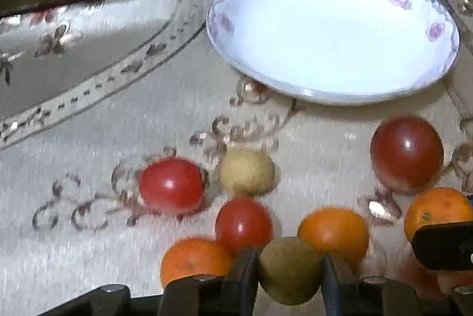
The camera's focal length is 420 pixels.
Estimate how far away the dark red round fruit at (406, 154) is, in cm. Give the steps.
Real size ≈ 3.9 cm
Edges: (371, 161), (443, 147)
Size in the image = √((443 − 371)² + (161 − 147)²) = 73 px
Distance = focal length × real size ÷ size in the image = 420 × 3.9 ÷ 73 = 22.4 cm
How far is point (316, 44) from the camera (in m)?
0.305
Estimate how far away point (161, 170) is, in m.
0.203
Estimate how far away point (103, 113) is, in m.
0.258
